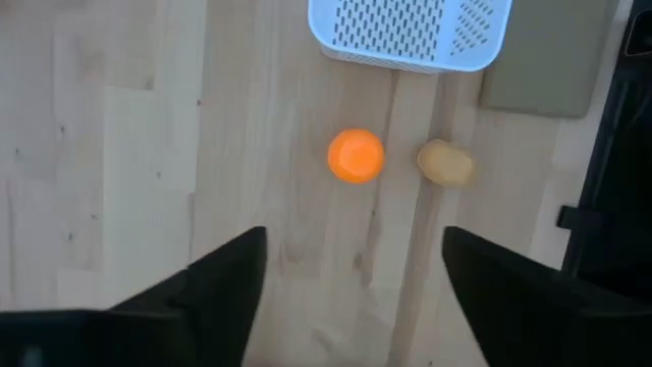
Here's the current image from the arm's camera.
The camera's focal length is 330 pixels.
the basket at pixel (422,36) lateral side relative to the gripper: right
Cam view up-or-down from the tool axis for the basket: up
forward gap from the gripper tips along the gripper's pointing direction to the basket: 25.9 cm
